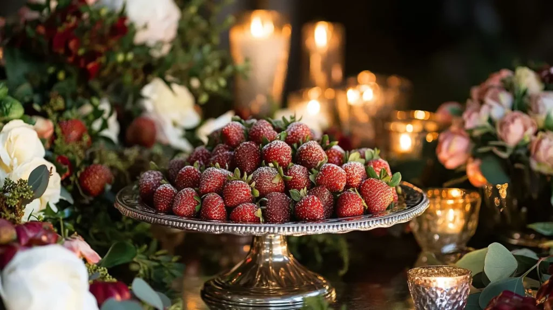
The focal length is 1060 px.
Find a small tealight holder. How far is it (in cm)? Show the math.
Pixel: (439, 287)
Edges: (409, 286), (469, 288)
Size in the image = sqrt((469 - 409)^2 + (288 - 286)^2) = 60 px
Real size: about 5.5 cm
Depth = focal length * real size / size in the image = 1060 * 5.5 / 60 = 97.2 cm
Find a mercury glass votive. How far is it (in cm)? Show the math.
Pixel: (447, 220)
Edges: (422, 248), (474, 190)
Size in the image = sqrt((474 - 422)^2 + (248 - 190)^2) = 78 px
Real size: about 8.7 cm
Depth = focal length * real size / size in the image = 1060 * 8.7 / 78 = 118.2 cm
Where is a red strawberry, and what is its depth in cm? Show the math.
Pixel: (324, 199)
Edges: (316, 187), (331, 215)
Size in the image = sqrt((331 - 316)^2 + (215 - 187)^2) = 32 px
Real size: about 3.1 cm
Depth = focal length * real size / size in the image = 1060 * 3.1 / 32 = 102.7 cm
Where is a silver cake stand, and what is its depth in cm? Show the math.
Pixel: (272, 253)
Edges: (126, 215), (427, 207)
Size in the image = sqrt((427 - 126)^2 + (215 - 207)^2) = 301 px
Real size: about 29.9 cm
Depth = focal length * real size / size in the image = 1060 * 29.9 / 301 = 105.3 cm
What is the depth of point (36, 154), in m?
1.062
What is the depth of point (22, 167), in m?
1.032
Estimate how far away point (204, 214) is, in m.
0.987
